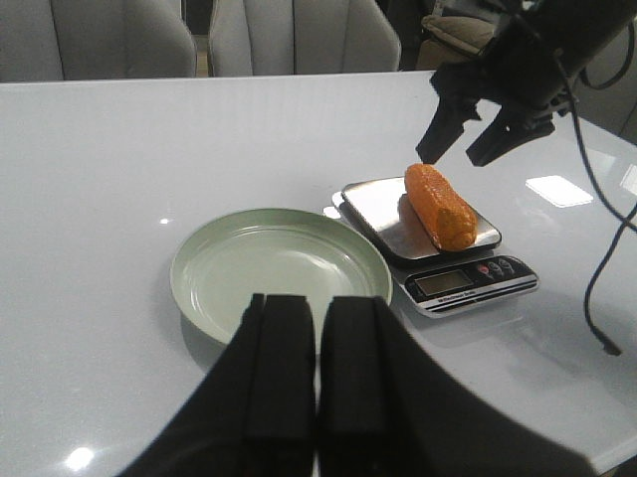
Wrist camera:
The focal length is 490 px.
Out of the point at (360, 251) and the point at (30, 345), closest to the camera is the point at (30, 345).
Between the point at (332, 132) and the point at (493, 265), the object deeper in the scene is the point at (332, 132).
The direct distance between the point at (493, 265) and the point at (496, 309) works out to 44 millimeters.
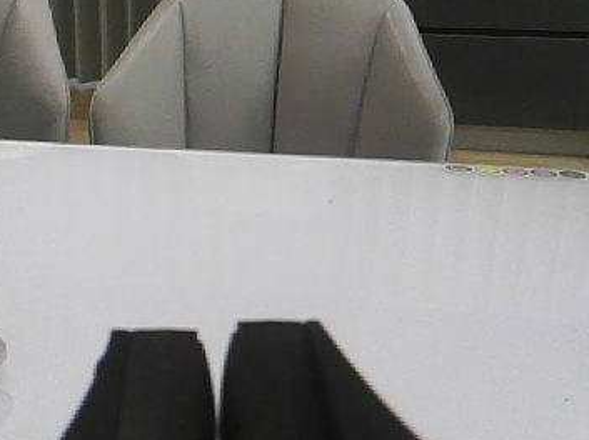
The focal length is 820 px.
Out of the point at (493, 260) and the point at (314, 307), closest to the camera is the point at (314, 307).
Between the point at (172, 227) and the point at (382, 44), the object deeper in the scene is the point at (382, 44).
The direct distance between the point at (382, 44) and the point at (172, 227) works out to 519 millimeters.
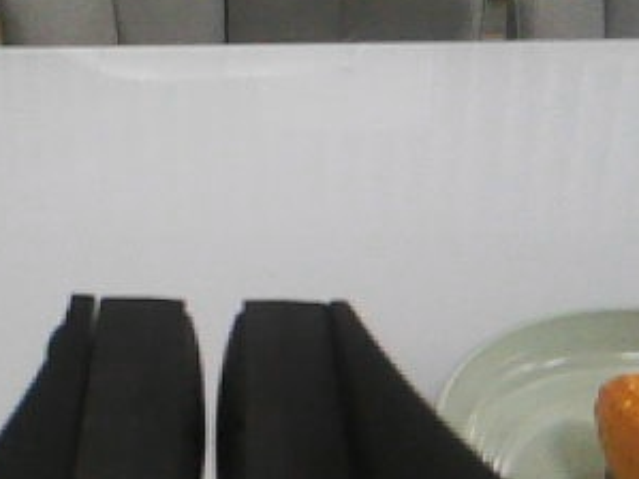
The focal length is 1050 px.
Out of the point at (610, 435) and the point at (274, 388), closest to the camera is the point at (274, 388).
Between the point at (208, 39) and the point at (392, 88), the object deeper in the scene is the point at (208, 39).
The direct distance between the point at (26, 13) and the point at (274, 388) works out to 930 millimeters.
